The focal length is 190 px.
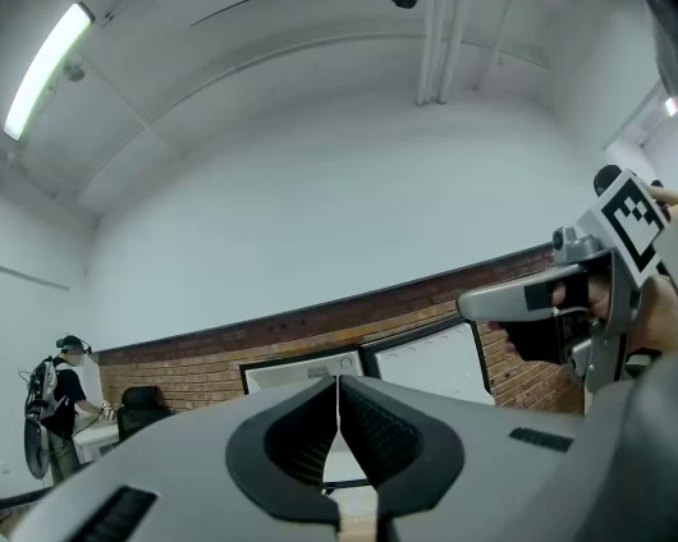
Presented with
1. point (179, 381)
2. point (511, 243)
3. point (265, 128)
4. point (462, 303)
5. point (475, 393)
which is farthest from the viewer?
point (265, 128)

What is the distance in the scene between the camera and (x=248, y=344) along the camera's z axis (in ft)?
3.194

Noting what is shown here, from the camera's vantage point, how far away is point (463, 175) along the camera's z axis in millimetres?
972

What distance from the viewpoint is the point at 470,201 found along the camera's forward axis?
92.0cm

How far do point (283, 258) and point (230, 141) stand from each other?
1.255 m

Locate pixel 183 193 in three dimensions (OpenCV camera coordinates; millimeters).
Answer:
(-1206, -623, 1217)

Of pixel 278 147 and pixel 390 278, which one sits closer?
pixel 390 278

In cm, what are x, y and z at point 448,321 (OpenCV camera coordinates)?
(33.1, 15.0, 52.6)

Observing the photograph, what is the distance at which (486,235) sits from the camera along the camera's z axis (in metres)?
0.854

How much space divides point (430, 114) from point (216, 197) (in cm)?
165.1

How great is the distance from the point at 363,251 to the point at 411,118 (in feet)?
3.702

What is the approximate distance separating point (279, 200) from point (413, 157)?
0.833 meters

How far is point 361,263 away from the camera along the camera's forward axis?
88.3 cm

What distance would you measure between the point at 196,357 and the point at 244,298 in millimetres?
600

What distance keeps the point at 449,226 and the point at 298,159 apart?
38.42 inches

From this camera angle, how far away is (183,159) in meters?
1.371

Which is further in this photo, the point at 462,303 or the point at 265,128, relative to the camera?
the point at 265,128

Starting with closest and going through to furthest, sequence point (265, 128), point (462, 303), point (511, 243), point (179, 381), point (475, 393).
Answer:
1. point (462, 303)
2. point (475, 393)
3. point (511, 243)
4. point (179, 381)
5. point (265, 128)

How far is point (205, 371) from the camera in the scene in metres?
0.953

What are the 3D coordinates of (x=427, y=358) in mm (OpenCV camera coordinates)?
(256, 248, 492)

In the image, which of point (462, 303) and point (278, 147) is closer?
point (462, 303)

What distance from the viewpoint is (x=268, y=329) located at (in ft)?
3.237

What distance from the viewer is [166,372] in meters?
0.978
